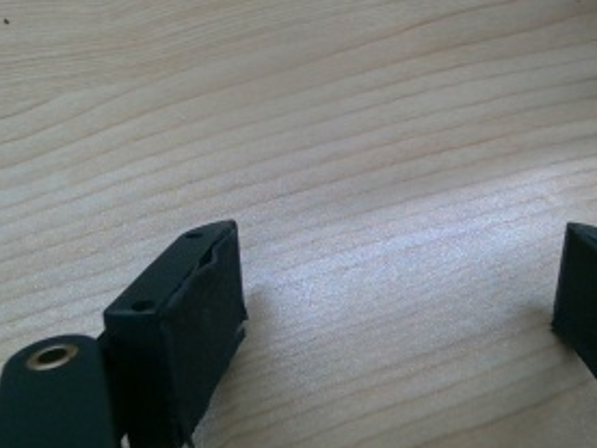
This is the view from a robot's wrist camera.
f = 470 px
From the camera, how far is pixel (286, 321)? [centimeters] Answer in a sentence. The camera sees pixel (286, 321) at a depth of 10.6 centimeters.
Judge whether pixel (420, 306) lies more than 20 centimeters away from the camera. no
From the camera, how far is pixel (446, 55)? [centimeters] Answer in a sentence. Relative to the camera, pixel (446, 55) sits at a depth of 14.2 centimeters.
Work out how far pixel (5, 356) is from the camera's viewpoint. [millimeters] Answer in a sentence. Relative to the camera, pixel (5, 356) sits at a depth of 109 millimeters.
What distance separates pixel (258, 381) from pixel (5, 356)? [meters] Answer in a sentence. The vector from pixel (258, 381) to pixel (5, 356) has a length of 0.056 meters.
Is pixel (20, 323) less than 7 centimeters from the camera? no
